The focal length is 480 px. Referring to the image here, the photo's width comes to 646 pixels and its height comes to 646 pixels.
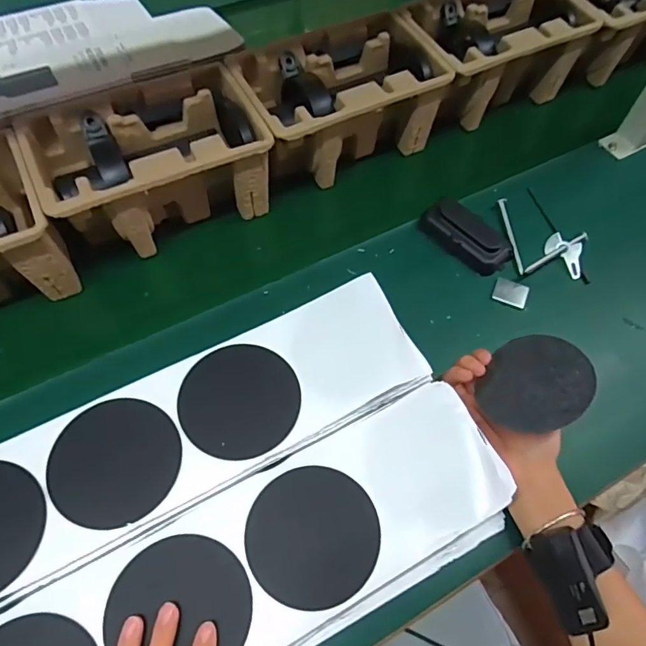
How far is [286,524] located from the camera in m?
0.342

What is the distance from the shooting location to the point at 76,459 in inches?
14.04

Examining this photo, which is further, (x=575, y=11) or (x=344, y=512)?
(x=575, y=11)

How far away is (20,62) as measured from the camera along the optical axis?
581 millimetres

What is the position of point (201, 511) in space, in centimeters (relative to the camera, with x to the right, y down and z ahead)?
(-10.0, 15.5, 39.0)

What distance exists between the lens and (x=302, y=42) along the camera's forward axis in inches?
23.40

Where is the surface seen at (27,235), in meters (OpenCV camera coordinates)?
(-0.263, -0.077, 0.443)

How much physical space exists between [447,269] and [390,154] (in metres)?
0.208

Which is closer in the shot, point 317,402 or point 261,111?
point 317,402

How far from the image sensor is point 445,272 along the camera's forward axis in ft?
1.773

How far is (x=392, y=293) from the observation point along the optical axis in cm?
52.6

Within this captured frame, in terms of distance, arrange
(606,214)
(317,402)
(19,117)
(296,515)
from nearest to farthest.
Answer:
(296,515)
(317,402)
(19,117)
(606,214)

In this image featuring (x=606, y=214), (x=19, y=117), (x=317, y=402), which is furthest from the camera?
(x=606, y=214)

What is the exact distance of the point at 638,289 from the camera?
53.8 centimetres

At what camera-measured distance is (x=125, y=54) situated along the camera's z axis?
1.882 ft

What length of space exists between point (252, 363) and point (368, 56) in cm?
43.1

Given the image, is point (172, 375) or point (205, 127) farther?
point (205, 127)

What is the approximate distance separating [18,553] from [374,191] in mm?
577

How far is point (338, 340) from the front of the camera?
401 mm

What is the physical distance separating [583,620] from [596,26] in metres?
0.679

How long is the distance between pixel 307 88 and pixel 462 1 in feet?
0.918

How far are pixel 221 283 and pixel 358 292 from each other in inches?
10.08

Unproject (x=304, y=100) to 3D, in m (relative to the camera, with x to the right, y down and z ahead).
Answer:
(-0.019, -0.242, 0.542)
